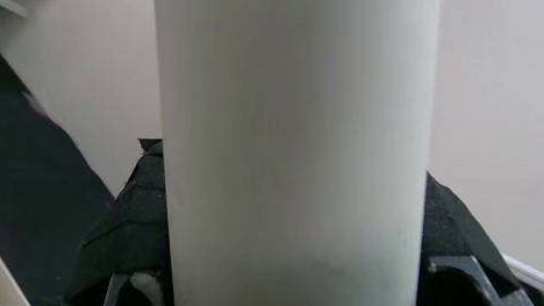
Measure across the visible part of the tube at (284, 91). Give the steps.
Real size ≈ 3.4 cm
Endpoints: (160, 91), (432, 91)
Size in pixels = 432 − 160 = 272 px
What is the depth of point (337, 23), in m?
0.054
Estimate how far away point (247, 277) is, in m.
0.056
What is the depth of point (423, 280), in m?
0.062
